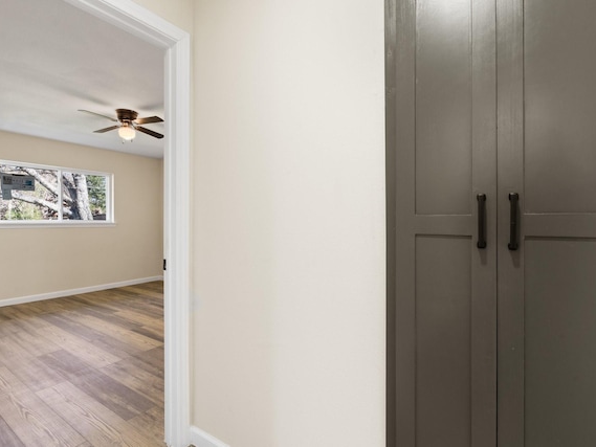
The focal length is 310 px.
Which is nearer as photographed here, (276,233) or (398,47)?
(398,47)

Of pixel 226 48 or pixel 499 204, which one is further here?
pixel 226 48

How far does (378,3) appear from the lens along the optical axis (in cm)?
107

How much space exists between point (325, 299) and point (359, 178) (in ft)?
1.60

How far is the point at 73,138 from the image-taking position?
464cm

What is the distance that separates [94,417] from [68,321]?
2337 mm

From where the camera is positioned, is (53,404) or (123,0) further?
(53,404)

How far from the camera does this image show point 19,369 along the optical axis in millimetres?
2545

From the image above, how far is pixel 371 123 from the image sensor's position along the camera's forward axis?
1091 mm

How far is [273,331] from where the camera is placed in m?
1.35

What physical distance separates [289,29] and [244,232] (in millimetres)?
899

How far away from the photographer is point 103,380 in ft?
7.74

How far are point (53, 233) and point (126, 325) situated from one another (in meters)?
2.37

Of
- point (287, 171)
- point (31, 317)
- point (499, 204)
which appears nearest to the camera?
point (499, 204)

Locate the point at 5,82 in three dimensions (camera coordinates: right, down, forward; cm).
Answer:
(-260, -126, 274)

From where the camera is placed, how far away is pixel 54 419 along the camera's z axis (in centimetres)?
189

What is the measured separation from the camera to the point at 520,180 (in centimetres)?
85

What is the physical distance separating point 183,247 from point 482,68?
1.47 metres

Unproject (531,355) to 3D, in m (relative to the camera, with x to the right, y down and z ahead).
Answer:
(0.64, 0.36, 0.84)

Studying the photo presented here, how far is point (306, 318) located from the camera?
1254 millimetres

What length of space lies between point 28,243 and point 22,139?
150 centimetres

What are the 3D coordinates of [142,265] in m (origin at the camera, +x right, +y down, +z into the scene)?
(-3.02, 0.82, 5.99)

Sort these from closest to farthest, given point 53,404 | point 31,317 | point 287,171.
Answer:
point 287,171 < point 53,404 < point 31,317
